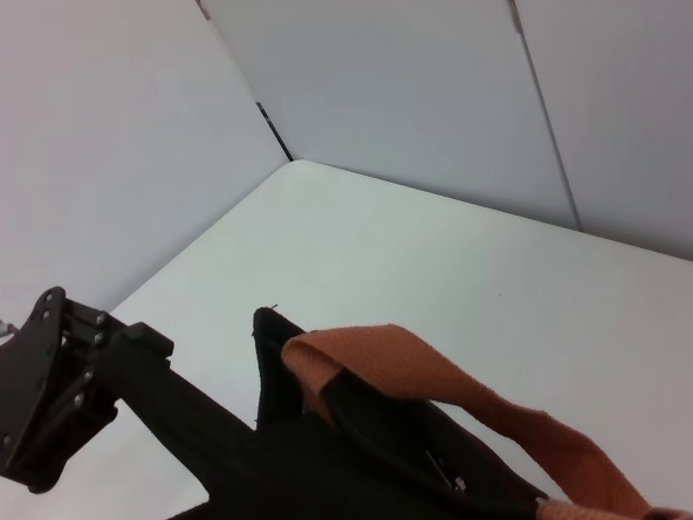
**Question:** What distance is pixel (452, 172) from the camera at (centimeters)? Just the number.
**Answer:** 62.4

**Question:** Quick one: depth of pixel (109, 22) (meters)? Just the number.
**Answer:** 0.685

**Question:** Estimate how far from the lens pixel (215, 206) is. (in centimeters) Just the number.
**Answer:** 81.4

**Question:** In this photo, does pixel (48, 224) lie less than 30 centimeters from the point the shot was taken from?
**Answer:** no

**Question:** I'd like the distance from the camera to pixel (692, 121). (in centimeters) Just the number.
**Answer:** 40.0

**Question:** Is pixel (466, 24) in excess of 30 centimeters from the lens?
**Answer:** yes

